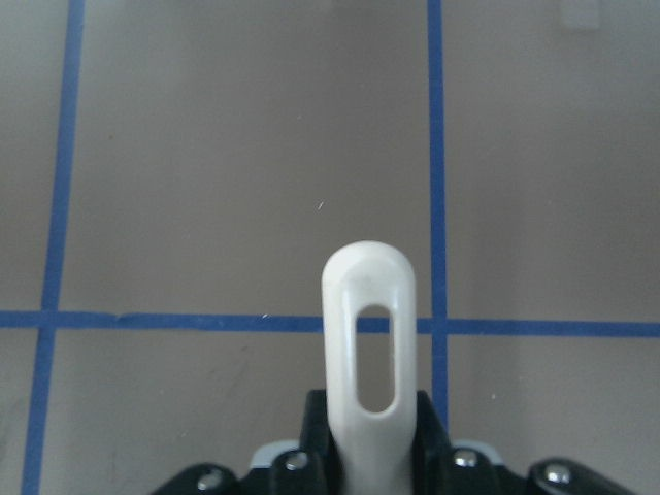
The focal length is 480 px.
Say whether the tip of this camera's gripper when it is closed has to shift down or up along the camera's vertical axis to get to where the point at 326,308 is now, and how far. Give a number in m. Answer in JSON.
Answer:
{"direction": "up", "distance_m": 0.041}

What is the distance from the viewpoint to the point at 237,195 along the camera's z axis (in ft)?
0.986

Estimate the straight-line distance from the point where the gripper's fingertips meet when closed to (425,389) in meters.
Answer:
0.143

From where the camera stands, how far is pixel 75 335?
11.11 inches

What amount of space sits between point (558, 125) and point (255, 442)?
0.928 ft

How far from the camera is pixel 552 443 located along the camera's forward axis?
0.295 m

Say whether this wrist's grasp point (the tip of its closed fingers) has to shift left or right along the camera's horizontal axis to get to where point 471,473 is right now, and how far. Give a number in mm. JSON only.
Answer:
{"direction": "right", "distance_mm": 19}

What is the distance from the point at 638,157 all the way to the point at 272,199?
24.9 cm

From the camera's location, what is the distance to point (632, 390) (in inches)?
11.92

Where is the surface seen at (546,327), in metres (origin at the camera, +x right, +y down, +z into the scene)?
(0.136, 0.050, 0.304)

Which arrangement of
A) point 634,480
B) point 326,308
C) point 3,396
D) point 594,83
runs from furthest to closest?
1. point 594,83
2. point 634,480
3. point 3,396
4. point 326,308

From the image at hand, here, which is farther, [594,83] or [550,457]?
[594,83]

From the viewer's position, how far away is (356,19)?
0.322 m

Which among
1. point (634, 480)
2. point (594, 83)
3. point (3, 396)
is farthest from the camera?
point (594, 83)

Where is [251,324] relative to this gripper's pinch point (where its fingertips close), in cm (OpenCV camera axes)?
(-6.1, -1.2, 13.0)

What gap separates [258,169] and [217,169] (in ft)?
0.085

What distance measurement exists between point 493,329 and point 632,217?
4.86 inches

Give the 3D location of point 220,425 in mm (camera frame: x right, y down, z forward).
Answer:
(-65, 104, 282)

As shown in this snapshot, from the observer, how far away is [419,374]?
0.964 ft

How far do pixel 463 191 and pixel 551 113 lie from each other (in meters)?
0.083

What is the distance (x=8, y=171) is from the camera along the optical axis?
29.2cm

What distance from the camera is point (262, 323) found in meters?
0.291

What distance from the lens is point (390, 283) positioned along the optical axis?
0.433ft

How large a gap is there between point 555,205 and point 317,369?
0.188 m

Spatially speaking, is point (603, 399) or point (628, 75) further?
point (628, 75)

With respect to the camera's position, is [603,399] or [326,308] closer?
[326,308]

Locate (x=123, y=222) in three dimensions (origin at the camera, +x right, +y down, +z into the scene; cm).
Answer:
(-12.7, -1.7, 29.3)
